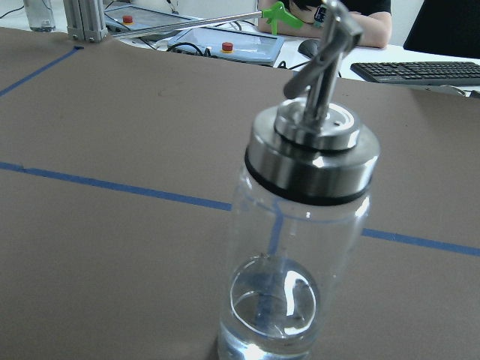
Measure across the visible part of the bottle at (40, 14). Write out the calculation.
True size: about 6.7 cm
Edges: (27, 17), (51, 12)
Size in pixels = sqrt((51 - 27)^2 + (17 - 12)^2) = 25 px
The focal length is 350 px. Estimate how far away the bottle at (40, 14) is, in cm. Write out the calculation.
Depth = focal length * true size / size in pixels = 350 * 6.7 / 25 = 93.8 cm
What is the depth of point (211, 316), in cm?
24.9
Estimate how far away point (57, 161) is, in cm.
37.3
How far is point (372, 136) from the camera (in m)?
0.138
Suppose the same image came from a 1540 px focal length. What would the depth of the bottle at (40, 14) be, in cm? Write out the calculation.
Depth = focal length * true size / size in pixels = 1540 * 6.7 / 25 = 412.7 cm
